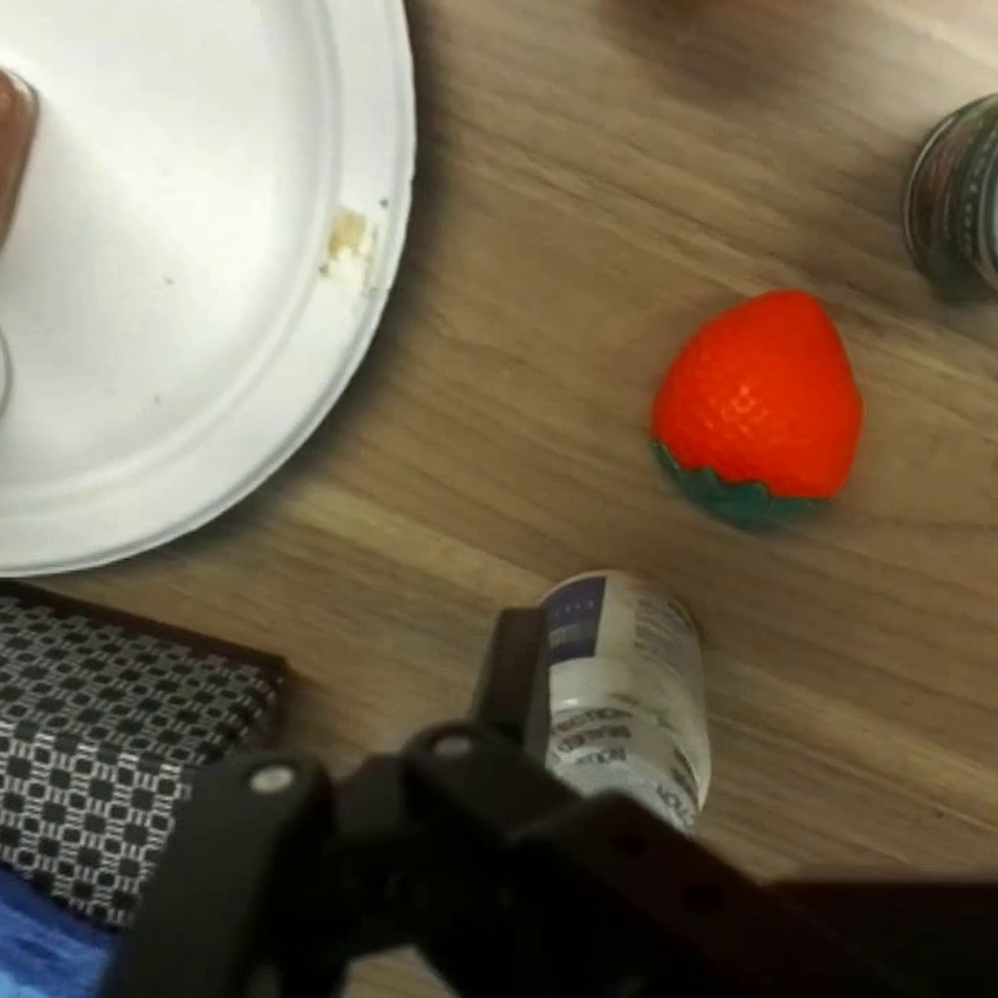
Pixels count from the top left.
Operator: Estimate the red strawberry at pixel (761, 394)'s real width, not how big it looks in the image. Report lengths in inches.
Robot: Roughly 1.8 in.
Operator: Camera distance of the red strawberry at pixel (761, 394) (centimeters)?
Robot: It's 20.7 cm away.
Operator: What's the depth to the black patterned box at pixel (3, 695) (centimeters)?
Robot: Close to 21.5 cm.
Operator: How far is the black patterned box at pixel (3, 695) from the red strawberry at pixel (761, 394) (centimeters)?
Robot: Around 17.1 cm, point to point.
